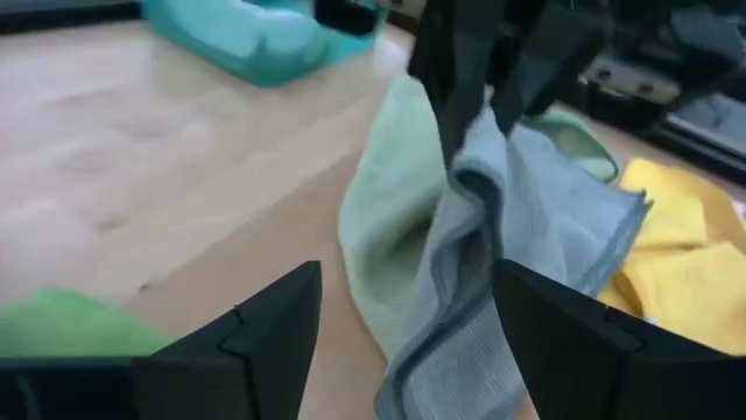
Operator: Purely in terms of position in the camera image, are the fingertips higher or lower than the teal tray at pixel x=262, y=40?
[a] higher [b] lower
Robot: b
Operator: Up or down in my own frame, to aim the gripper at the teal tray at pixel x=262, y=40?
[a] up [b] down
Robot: a
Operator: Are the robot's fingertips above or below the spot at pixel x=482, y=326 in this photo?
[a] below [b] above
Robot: b
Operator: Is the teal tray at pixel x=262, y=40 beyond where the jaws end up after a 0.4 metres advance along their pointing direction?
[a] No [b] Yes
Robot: a
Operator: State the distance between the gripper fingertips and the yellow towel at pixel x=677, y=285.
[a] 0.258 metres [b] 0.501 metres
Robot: a
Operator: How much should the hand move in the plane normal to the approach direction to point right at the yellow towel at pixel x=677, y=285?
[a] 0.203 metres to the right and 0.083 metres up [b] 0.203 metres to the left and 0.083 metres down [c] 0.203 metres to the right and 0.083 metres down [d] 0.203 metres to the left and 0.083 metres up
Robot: c
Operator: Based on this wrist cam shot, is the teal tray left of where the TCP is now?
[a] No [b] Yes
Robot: b
